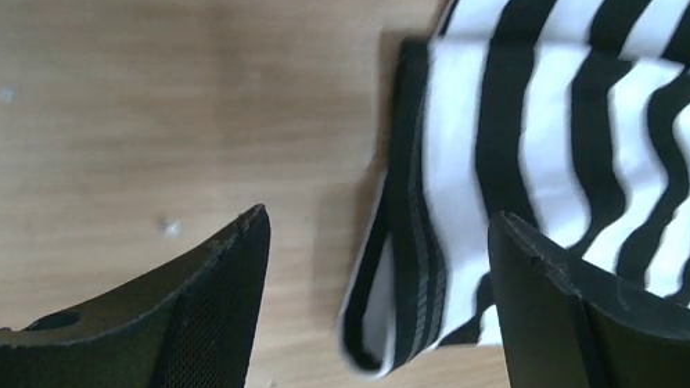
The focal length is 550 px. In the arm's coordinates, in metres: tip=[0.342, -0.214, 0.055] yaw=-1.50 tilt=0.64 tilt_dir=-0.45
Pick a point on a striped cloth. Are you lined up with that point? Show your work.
Striped cloth: pixel (622, 87)
Spot straight below the gripper: (342, 169)
Gap right in the image ≈ 0.112 m
Gap up in the image ≈ 0.021 m
Image right, in the arm's axes = (cos(yaw), sin(yaw)) = (cos(-1.50), sin(-1.50)) = (0.071, -0.997)
Image up, in the arm's axes = (-sin(yaw), cos(yaw)) = (0.997, 0.071)
Move = gap right · image right + gap up · image up = 0.112 · (0.071, -0.997) + 0.021 · (0.997, 0.071) = (0.029, -0.110) m
Goal = tip + move = (0.342, -0.214) + (0.029, -0.110) = (0.371, -0.324) m
Distance to move = √(0.029² + (-0.110)²) = 0.114 m
Lined up (within 0.02 m)? 0.114 ≥ 0.02, so no
